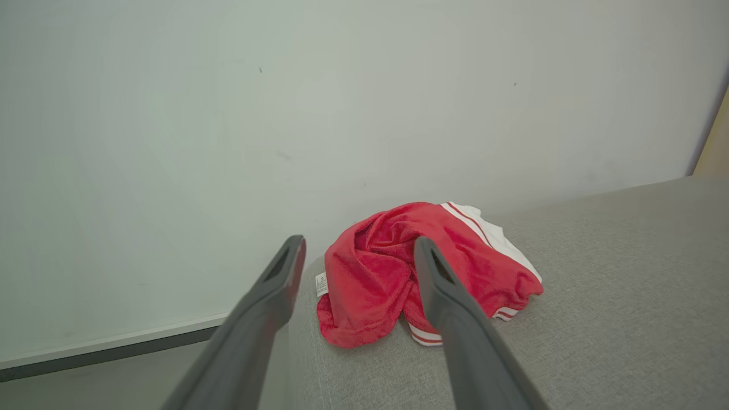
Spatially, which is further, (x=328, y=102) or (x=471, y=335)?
(x=328, y=102)

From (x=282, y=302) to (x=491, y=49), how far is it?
2.265 ft

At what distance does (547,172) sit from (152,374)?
110.1 cm

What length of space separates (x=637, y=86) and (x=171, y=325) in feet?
4.382

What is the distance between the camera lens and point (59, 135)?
17.55 inches

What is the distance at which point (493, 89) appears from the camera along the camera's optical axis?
0.610 metres

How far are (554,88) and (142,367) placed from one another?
45.95 inches

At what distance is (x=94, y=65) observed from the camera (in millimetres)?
421

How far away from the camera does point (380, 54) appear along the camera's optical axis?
52.5cm

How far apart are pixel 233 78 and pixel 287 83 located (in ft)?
0.301

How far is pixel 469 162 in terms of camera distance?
2.228 ft

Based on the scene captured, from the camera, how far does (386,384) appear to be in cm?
22.5

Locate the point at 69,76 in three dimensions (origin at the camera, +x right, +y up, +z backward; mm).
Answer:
(-469, 240, -417)

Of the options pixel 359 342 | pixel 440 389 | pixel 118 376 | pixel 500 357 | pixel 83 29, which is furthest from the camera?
pixel 118 376

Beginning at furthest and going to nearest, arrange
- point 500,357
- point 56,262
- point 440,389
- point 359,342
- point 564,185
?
1. point 564,185
2. point 56,262
3. point 359,342
4. point 440,389
5. point 500,357

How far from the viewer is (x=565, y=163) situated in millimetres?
751

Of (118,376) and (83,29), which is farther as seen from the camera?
(118,376)

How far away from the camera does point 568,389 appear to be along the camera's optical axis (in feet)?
0.628

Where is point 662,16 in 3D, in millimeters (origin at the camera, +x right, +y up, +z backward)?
(742, 524, -630)

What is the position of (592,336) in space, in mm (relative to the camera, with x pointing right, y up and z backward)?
(189, -91, -223)

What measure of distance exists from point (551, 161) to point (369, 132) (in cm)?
51.5

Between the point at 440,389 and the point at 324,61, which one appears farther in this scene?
the point at 324,61

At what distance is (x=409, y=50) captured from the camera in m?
0.535
